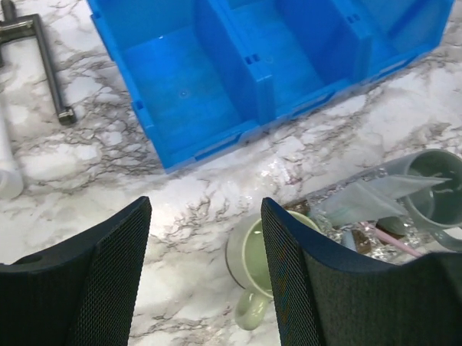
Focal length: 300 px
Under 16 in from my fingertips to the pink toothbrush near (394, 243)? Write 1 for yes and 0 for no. 1
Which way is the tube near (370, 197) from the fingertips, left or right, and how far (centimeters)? right by 13.8
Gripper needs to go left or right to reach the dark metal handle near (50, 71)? left
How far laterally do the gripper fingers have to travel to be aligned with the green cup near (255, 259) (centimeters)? right by 5.3
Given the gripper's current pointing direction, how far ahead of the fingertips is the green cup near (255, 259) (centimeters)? 7.3
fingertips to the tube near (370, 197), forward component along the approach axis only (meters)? 0.064
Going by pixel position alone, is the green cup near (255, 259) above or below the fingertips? below
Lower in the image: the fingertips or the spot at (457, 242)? the spot at (457, 242)
